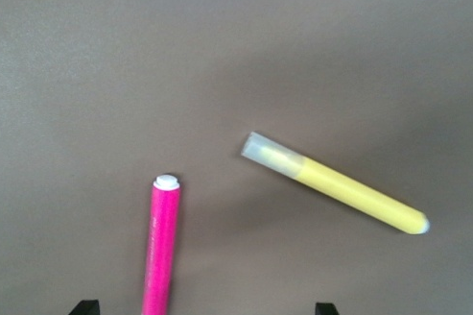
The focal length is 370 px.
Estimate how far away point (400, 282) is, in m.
0.27
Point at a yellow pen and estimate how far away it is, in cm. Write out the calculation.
Location: (262, 149)
Endpoints: (332, 196), (342, 174)
Apparent span = sqrt((342 - 332)**2 + (196 - 174)**2) = 24 px
Actual span ~ 1.5 cm
Depth = focal length * actual span / apparent span = 370 * 1.5 / 24 = 23.1 cm
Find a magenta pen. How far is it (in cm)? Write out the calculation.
Location: (166, 187)
Endpoints: (146, 269), (171, 271)
Apparent span = sqrt((171 - 146)**2 + (271 - 269)**2) = 25 px
Actual span ~ 1.6 cm
Depth = focal length * actual span / apparent span = 370 * 1.6 / 25 = 23.7 cm
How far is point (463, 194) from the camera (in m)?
0.25
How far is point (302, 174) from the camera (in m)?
0.23
